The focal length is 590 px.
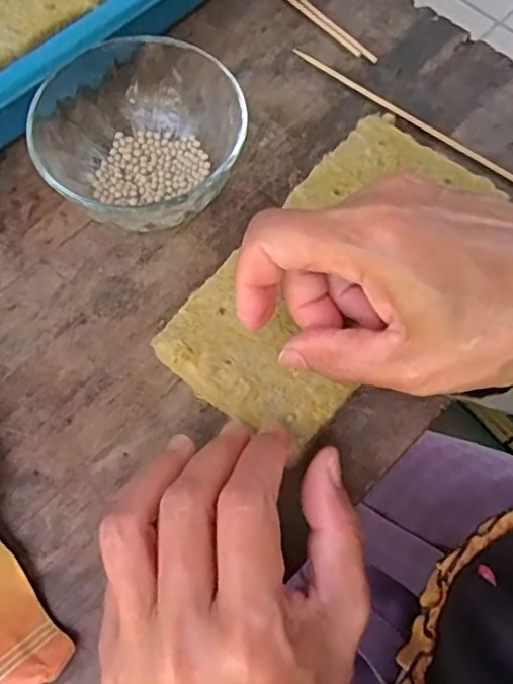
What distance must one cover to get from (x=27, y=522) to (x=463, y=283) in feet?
0.599

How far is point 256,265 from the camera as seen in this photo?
0.668 feet

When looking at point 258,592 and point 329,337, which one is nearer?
point 258,592

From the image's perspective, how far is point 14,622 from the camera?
0.678 feet

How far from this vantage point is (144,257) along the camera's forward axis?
0.897 feet

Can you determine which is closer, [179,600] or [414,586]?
[179,600]

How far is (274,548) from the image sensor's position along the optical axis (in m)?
0.176

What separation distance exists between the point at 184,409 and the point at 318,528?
7.7 centimetres

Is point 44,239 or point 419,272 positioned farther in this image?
point 44,239

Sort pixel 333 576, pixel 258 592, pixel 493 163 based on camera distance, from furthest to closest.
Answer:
1. pixel 493 163
2. pixel 333 576
3. pixel 258 592

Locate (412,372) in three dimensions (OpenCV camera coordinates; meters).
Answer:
(0.051, 0.010, 0.196)

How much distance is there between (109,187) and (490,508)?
1.205ft

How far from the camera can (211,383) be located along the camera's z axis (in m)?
0.231

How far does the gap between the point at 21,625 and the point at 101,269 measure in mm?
148

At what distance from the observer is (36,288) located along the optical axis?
10.48 inches

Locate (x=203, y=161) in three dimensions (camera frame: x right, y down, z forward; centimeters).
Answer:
(-2.5, -8.5, 27.5)

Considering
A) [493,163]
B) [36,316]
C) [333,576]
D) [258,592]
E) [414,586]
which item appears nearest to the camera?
[258,592]

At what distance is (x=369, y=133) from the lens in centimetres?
27.3

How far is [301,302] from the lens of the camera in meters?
0.225

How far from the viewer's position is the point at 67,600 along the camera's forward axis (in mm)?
220

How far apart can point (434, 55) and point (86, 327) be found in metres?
0.232

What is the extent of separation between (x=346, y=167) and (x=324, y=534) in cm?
15.9

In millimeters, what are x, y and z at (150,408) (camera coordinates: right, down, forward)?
(-45, 28, 248)
